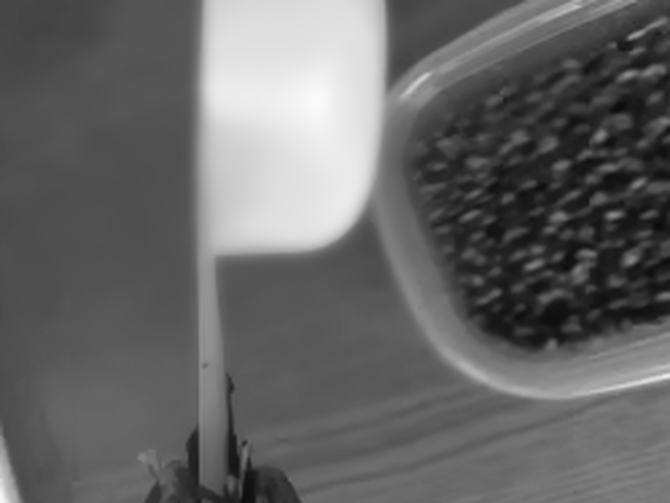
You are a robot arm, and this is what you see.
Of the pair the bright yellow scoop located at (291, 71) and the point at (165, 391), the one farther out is the point at (165, 391).
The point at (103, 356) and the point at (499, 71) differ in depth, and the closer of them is the point at (499, 71).
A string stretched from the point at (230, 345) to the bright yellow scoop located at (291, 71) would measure 0.262 m.
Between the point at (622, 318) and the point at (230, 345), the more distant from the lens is the point at (230, 345).
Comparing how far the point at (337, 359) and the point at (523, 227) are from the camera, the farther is the point at (337, 359).
